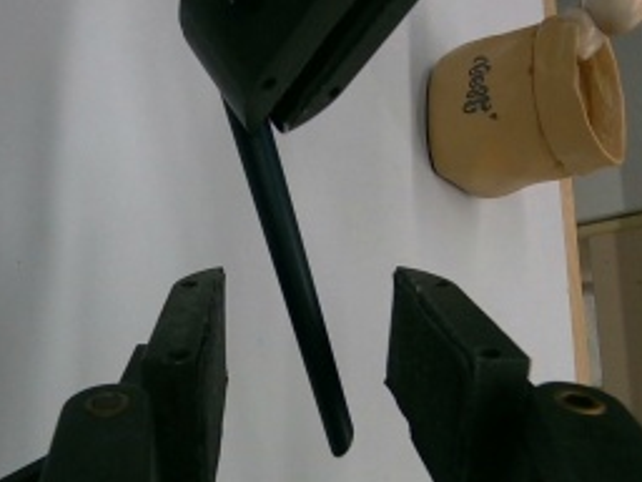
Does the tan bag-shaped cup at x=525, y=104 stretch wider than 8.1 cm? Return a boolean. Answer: true
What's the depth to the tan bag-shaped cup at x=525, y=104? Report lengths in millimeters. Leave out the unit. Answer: 253
